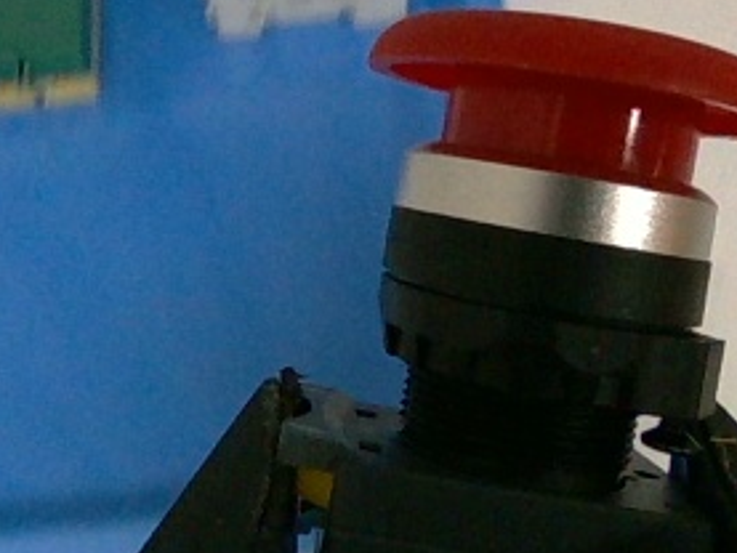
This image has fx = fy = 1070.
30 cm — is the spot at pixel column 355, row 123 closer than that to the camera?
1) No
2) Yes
1
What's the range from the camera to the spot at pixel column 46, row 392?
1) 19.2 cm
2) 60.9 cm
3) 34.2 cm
3
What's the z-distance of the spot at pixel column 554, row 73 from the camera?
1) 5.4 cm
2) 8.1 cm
2
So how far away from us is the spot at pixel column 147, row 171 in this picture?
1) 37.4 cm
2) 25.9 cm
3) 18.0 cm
1
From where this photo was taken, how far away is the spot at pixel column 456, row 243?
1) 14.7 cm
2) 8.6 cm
2
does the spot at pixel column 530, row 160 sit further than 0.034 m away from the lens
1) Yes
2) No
1
